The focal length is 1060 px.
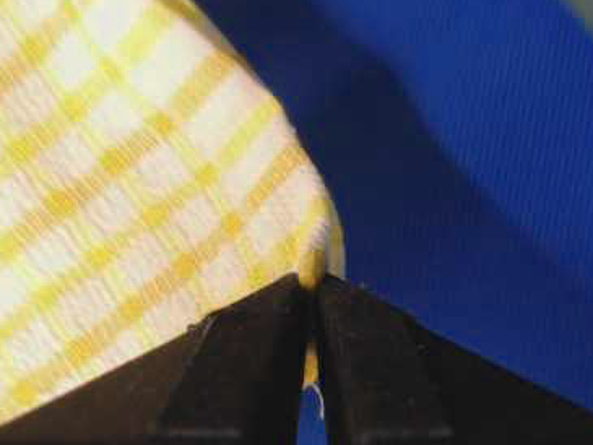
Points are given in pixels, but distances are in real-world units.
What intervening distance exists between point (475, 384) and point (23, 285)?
11.5 centimetres

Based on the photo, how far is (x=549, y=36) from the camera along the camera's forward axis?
0.686 feet

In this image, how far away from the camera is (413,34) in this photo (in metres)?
0.214

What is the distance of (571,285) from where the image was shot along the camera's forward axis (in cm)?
19.7

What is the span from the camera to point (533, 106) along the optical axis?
20.6 centimetres

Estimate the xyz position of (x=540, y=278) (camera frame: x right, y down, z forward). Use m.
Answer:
(0.046, 0.011, 0.198)

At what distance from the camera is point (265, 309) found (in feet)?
0.434

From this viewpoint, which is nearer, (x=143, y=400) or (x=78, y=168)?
(x=143, y=400)

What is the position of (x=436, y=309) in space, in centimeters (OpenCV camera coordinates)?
(2.7, 1.7, 20.0)

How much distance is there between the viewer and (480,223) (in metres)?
0.202

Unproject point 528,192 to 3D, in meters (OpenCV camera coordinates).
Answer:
(0.045, -0.006, 0.202)

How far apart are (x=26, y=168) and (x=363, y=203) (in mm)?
64

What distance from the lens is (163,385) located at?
3.90 inches

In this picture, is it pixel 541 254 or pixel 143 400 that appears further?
pixel 541 254

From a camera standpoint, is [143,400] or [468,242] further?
[468,242]

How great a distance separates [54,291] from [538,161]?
95 mm

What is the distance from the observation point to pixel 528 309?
197 millimetres

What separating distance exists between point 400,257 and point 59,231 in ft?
0.211

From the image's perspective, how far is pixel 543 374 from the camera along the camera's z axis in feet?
0.635

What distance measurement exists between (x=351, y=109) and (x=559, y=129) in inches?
1.61

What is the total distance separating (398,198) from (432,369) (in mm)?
103
